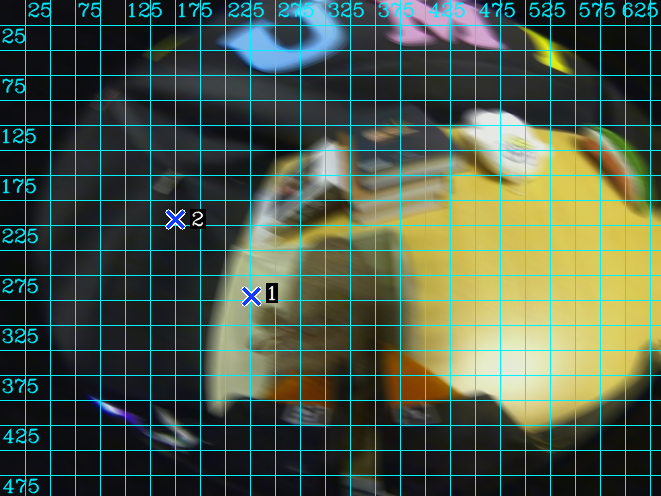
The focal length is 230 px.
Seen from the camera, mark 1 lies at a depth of 10.2 inches.
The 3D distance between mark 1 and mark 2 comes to 28.1 inches.
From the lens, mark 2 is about 28.3 inches away.
